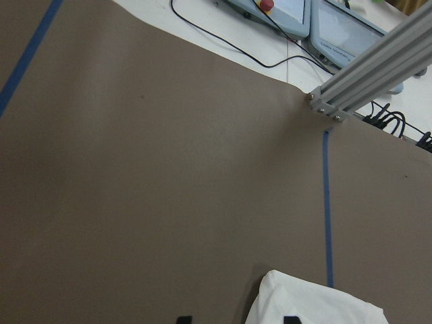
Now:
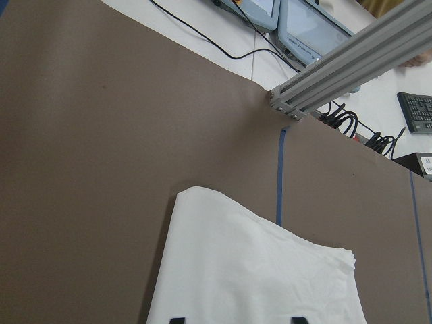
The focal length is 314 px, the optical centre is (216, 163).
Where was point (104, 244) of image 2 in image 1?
[149, 252]
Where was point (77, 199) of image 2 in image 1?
[122, 206]
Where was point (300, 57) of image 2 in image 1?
[335, 61]
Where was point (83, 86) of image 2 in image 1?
[123, 96]
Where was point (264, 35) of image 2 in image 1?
[297, 42]
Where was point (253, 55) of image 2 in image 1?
[287, 63]
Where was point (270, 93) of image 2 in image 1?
[309, 95]
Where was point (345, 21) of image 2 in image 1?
[379, 23]
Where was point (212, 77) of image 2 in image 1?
[248, 83]
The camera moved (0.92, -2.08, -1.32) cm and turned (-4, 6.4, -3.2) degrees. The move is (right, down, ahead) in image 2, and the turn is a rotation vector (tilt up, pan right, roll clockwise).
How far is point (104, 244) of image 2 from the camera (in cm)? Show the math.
Same point in image 1: (149, 252)
Lens distortion: small
Corrected for the turn = (149, 252) rotated by (4, -6.4, 3.2) degrees = (108, 226)
Disparity in y = 226 − 244 = -18 px
Pixels from centre = 226 − 163 = 63 px
Depth = (focal length × move down − pixels from centre × move ahead) ÷ disparity = (314 × (-2.08) − 63 × (-1.32)) ÷ (-18) = (-653.12 − (-83.16)) ÷ (-18) = -569.96 ÷ (-18) = 31.7 cm
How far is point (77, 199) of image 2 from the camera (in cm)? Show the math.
Same point in image 1: (122, 206)
Lens distortion: small
Corrected for the turn = (122, 206) rotated by (4, -6.4, 3.2) degrees = (81, 179)
Disparity in y = 179 − 199 = -20 px
Pixels from centre = 179 − 163 = 16 px
Depth = (focal length × move down − pixels from centre × move ahead) ÷ disparity = (314 × (-2.08) − 16 × (-1.32)) ÷ (-20) = (-653.12 − (-21.12)) ÷ (-20) = -632 ÷ (-20) = 31.6 cm
